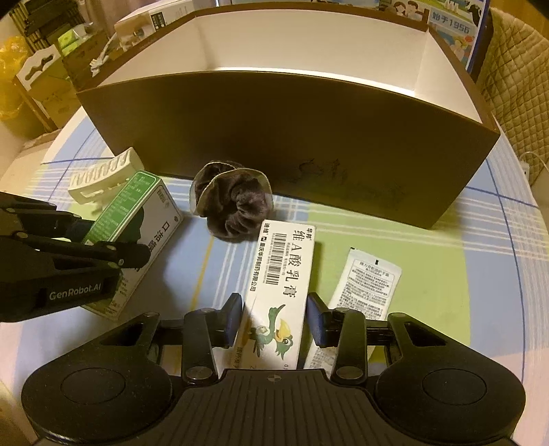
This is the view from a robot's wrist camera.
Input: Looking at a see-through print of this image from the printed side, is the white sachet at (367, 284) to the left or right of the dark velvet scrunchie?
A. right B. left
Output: A
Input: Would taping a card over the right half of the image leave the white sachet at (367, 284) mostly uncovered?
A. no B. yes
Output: A
